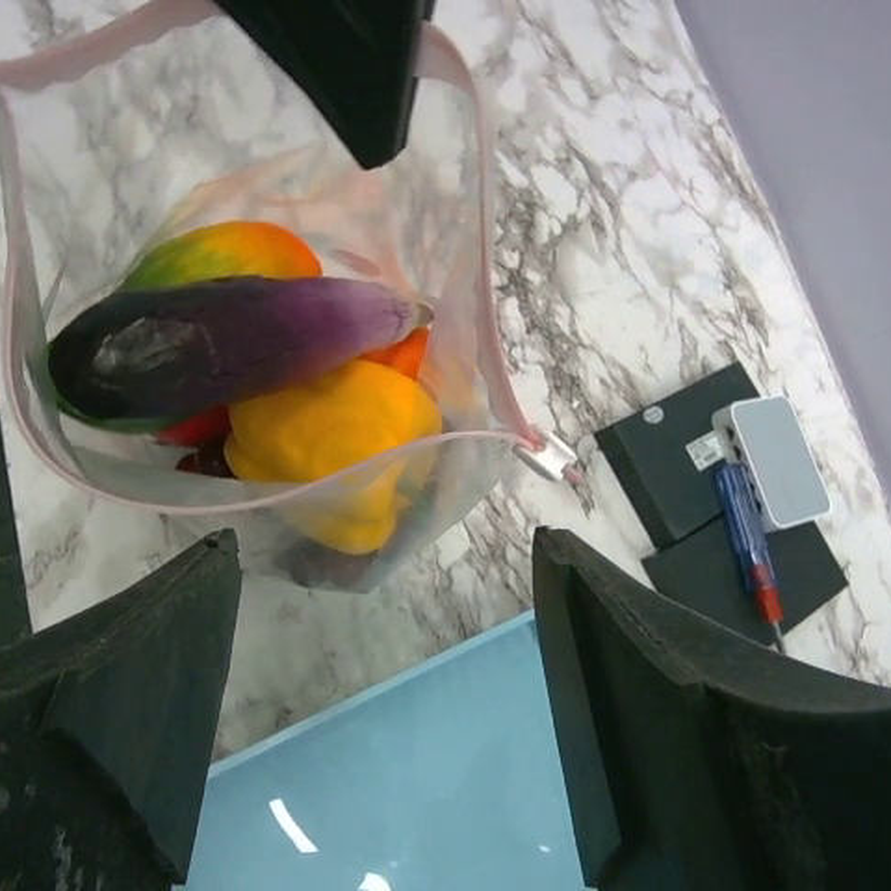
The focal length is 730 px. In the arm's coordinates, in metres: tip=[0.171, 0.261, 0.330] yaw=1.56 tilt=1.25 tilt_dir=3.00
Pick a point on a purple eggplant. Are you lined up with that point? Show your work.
Purple eggplant: pixel (145, 361)
Where the gripper would land if lowered straight down: (216, 660)
Gap right in the image ≈ -0.053 m
Gap up in the image ≈ 0.069 m
Image right, in the arm's axes = (cos(yaw), sin(yaw)) = (cos(1.56), sin(1.56)) = (0.011, 1.000)
Image up, in the arm's axes = (-sin(yaw), cos(yaw)) = (-1.000, 0.011)
Move = gap right × image right + gap up × image up = -0.053 × (0.011, 1.000) + 0.069 × (-1.000, 0.011) = (-0.070, -0.052) m
Target = tip + move = (0.171, 0.261) + (-0.070, -0.052) = (0.101, 0.209) m
Length of the move = √((-0.070)² + (-0.052)²) = 0.087 m
Lined up (within 0.02 m)? 0.087 ≥ 0.02, so no
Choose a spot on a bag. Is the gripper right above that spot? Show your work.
Bag: pixel (101, 190)
Where the gripper would land if lowered straight down: (216, 660)
Gap right in the image ≈ -0.103 m
Gap up in the image ≈ 0.306 m
Image right, in the arm's axes = (cos(yaw), sin(yaw)) = (cos(1.56), sin(1.56)) = (0.011, 1.000)
Image up, in the arm's axes = (-sin(yaw), cos(yaw)) = (-1.000, 0.011)
Move = gap right × image right + gap up × image up = -0.103 × (0.011, 1.000) + 0.306 × (-1.000, 0.011) = (-0.307, -0.100) m
Target = tip + move = (0.171, 0.261) + (-0.307, -0.100) = (-0.136, 0.161) m
Length of the move = √((-0.307)² + (-0.100)²) = 0.323 m
Lined up (within 0.02 m)? 0.323 ≥ 0.02, so no
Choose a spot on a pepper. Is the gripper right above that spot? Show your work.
Pepper: pixel (297, 435)
Where the gripper would land if lowered straight down: (216, 660)
Gap right in the image ≈ 0.002 m
Gap up in the image ≈ 0.067 m
Image right, in the arm's axes = (cos(yaw), sin(yaw)) = (cos(1.56), sin(1.56)) = (0.011, 1.000)
Image up, in the arm's axes = (-sin(yaw), cos(yaw)) = (-1.000, 0.011)
Move = gap right × image right + gap up × image up = 0.002 × (0.011, 1.000) + 0.067 × (-1.000, 0.011) = (-0.067, 0.003) m
Target = tip + move = (0.171, 0.261) + (-0.067, 0.003) = (0.104, 0.264) m
Length of the move = √((-0.067)² + 0.003²) = 0.067 m
Lined up (within 0.02 m)? 0.067 ≥ 0.02, so no
